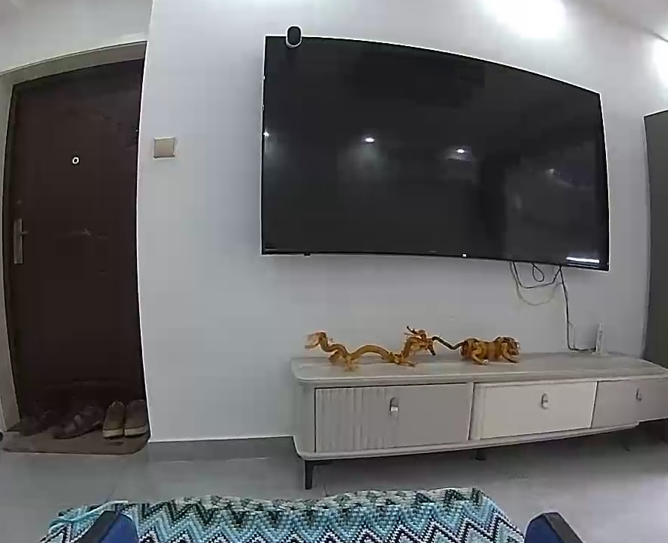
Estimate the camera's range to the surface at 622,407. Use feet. 6.1 ft.
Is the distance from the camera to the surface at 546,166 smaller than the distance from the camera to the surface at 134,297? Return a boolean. True
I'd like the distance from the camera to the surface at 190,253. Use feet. 6.2 ft.
